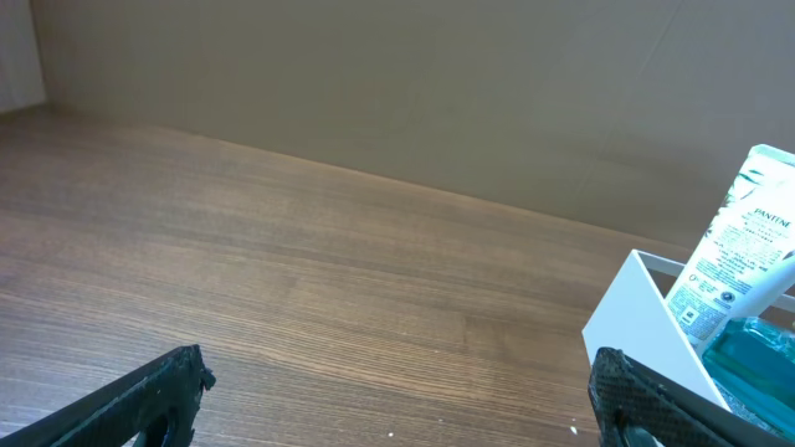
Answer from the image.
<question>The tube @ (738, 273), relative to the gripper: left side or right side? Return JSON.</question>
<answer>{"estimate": "right"}</answer>
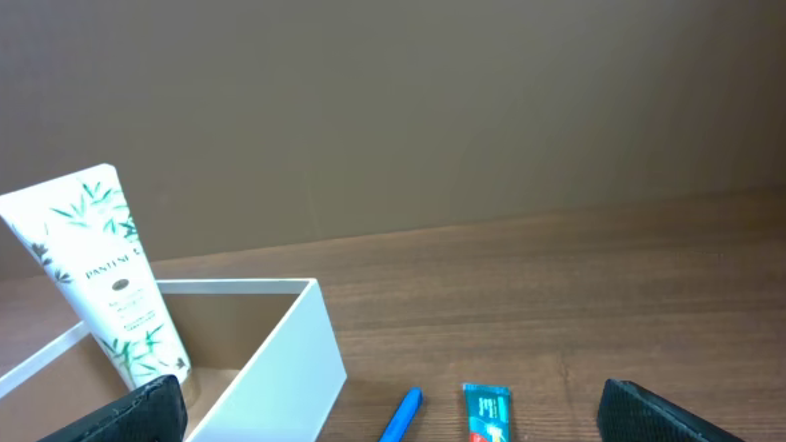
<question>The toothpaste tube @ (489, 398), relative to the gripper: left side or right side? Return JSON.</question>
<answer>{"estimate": "right"}</answer>
